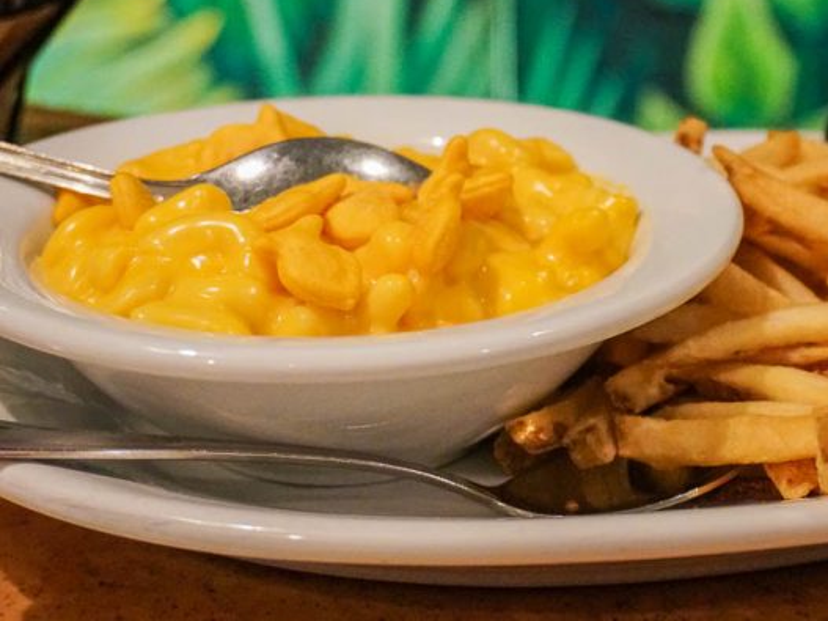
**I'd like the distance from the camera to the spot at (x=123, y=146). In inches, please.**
~16.2 inches

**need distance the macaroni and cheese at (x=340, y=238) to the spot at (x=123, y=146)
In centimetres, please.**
~8.1 centimetres

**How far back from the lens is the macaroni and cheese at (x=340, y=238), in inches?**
~14.0 inches

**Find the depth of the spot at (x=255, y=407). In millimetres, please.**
~345 millimetres

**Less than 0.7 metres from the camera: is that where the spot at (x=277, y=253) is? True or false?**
True

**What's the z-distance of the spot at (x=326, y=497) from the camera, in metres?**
~0.359 metres

